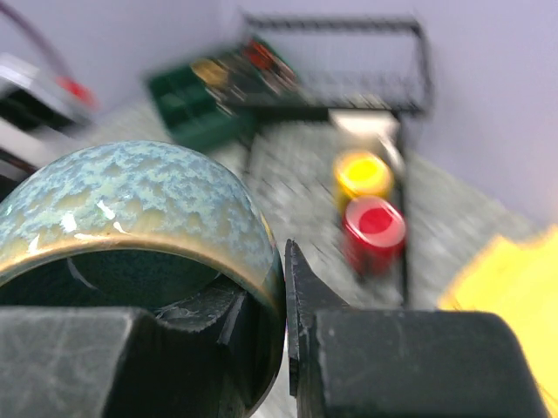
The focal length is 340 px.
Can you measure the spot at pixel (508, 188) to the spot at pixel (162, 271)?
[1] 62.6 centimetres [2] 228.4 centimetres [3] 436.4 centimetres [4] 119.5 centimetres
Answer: [1]
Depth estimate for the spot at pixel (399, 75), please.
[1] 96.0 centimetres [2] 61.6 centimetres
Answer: [2]
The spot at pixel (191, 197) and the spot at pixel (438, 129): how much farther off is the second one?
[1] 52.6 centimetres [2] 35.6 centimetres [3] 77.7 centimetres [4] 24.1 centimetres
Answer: [1]
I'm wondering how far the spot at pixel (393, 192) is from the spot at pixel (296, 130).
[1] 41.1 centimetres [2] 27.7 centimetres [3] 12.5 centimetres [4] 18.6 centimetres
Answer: [2]
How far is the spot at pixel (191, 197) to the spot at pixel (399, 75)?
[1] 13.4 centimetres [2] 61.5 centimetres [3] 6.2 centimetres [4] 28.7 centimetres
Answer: [2]
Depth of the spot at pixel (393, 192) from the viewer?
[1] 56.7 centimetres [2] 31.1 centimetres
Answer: [1]
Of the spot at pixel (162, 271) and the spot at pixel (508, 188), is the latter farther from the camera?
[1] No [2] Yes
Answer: [2]
